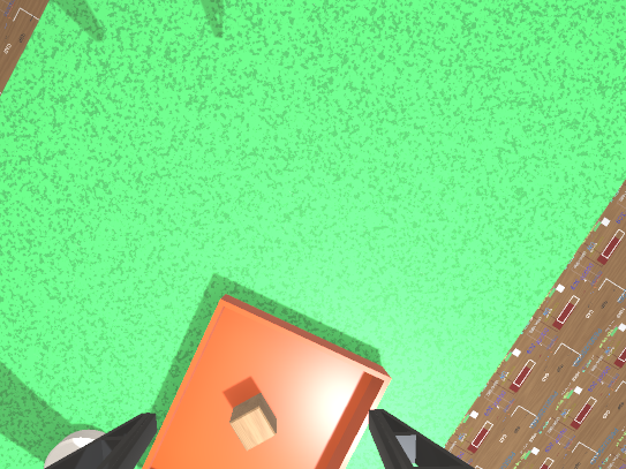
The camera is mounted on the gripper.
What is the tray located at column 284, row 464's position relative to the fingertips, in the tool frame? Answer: Right 1 cm, down 21 cm and forward 27 cm.
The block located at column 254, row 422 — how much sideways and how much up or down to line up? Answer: Left 3 cm and down 14 cm.
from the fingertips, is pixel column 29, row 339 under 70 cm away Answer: Yes.
